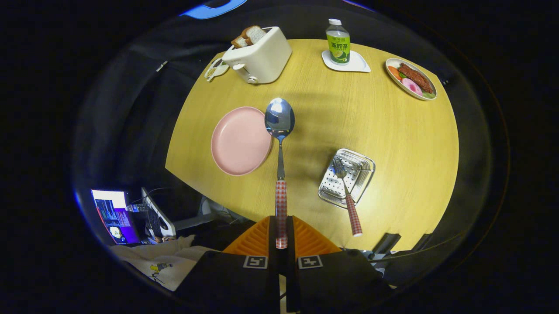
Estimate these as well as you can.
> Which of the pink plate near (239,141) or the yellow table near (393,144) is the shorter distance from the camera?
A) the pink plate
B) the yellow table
B
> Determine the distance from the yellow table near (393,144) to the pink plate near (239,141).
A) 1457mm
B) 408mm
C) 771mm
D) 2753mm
B
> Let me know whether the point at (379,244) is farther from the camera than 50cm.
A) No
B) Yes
A
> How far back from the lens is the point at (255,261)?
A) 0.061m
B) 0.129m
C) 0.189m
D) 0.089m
A
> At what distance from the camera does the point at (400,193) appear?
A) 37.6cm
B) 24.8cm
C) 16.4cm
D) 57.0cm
B
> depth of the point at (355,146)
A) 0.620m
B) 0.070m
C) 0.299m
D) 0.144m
C
